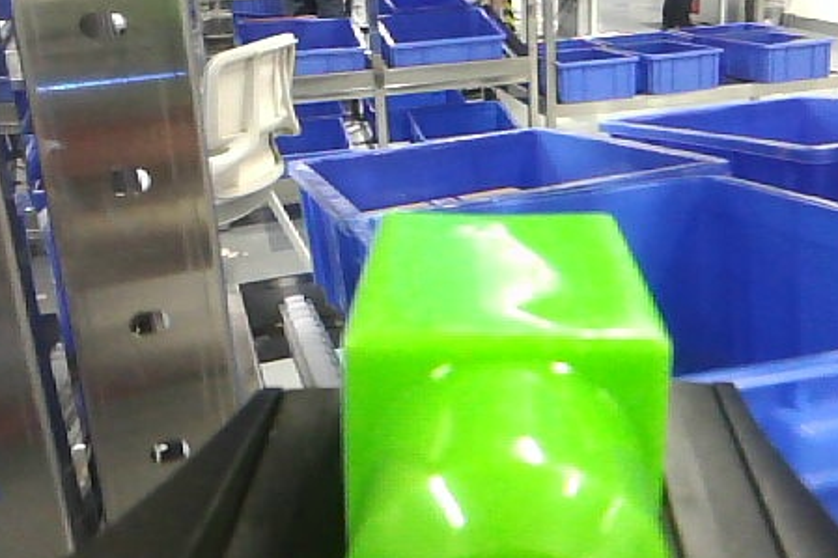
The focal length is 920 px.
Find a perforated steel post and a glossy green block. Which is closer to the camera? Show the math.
Perforated steel post: at (112, 133), depth ~ 28.7 cm
Glossy green block: at (506, 430), depth ~ 7.9 cm
Comparison: 7.9 < 28.7
Closer: glossy green block
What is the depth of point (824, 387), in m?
0.349
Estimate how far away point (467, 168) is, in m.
1.218
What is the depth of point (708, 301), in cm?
78.4
